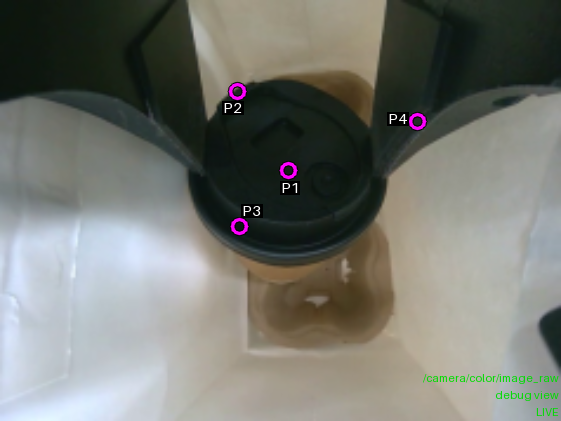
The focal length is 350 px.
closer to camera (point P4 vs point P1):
point P4
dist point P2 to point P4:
0.09 metres
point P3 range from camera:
0.14 metres
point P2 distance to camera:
0.15 metres
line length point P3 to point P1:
0.03 metres
